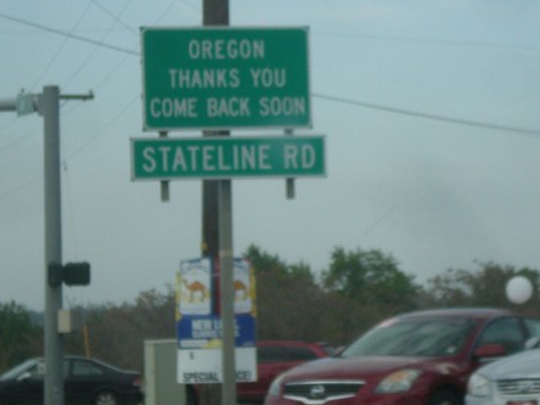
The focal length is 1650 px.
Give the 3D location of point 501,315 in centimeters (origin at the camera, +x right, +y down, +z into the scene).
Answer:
(260, 127, 1858)

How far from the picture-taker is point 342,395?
16947 mm

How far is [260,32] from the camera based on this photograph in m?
15.5

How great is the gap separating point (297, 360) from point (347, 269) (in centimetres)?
3501

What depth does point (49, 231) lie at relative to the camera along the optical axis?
98.3 feet

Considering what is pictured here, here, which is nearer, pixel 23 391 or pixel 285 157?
pixel 285 157

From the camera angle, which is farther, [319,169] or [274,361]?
[274,361]

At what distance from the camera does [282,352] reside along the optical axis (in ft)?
126

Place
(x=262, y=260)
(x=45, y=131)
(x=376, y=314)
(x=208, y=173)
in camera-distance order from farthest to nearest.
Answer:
(x=262, y=260)
(x=376, y=314)
(x=45, y=131)
(x=208, y=173)

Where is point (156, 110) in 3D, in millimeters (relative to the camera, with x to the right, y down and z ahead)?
(-1049, -853, 15276)

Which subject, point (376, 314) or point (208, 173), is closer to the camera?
point (208, 173)

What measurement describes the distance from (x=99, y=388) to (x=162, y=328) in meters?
19.0

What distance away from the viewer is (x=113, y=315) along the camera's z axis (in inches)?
2415

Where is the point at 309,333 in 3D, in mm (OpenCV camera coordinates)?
(1382, 4568, 57946)

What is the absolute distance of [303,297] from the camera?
2329 inches

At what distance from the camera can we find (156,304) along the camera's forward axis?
59231 millimetres

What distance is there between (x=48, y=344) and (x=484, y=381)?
15667 millimetres

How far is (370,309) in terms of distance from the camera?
204ft

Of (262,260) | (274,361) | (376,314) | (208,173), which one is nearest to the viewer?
(208,173)

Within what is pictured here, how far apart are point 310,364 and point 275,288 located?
4245 centimetres

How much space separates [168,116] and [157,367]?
8.46ft

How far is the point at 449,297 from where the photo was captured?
168ft

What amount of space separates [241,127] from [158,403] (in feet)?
9.46
